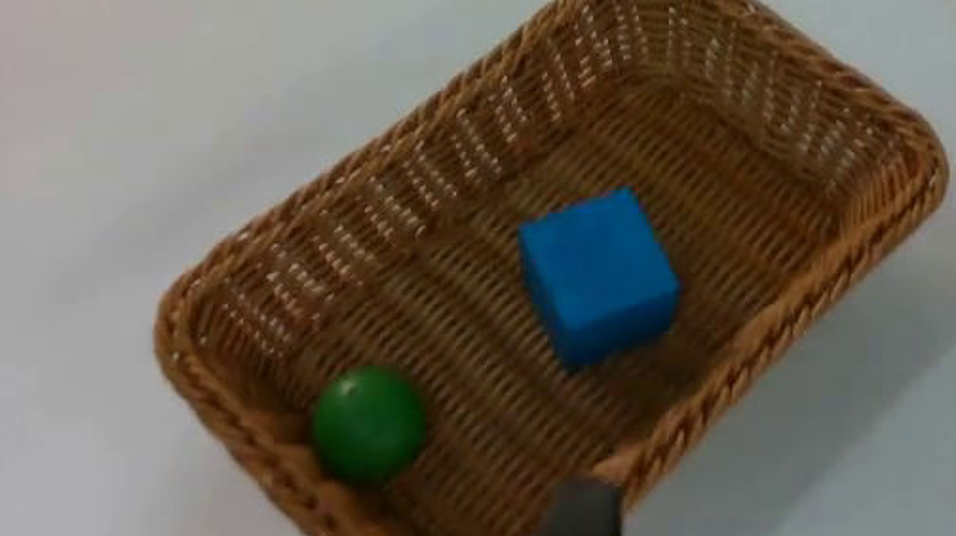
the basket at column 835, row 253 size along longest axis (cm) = 29.7
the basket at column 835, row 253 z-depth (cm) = 47.6
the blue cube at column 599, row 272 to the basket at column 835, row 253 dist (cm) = 9.7
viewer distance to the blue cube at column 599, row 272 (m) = 0.481
